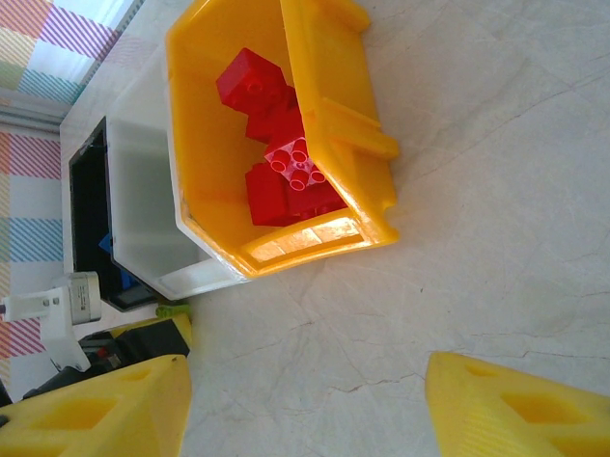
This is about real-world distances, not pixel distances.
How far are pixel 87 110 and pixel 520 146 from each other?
26.96 inches

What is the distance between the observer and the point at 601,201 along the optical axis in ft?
0.53

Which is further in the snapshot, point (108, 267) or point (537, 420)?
point (108, 267)

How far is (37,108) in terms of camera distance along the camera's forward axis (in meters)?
0.74

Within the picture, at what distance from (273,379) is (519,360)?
182 mm

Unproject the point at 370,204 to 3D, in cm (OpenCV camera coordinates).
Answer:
(3.2, -1.2, 18.6)

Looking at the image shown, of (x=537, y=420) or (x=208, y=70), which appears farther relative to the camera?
(x=208, y=70)

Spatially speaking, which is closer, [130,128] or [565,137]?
[565,137]

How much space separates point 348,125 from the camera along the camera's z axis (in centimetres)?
18.6

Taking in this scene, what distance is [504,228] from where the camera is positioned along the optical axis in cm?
18.6

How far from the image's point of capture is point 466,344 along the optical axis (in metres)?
0.20

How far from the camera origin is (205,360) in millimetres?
365

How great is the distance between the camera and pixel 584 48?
16.6cm

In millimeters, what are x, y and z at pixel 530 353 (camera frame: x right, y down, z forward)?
(105, 58, 176)

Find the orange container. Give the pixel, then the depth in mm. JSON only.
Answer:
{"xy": [334, 114], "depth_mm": 180}

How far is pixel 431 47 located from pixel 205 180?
160mm

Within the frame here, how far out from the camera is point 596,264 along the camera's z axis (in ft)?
0.53

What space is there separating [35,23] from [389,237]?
2.068ft
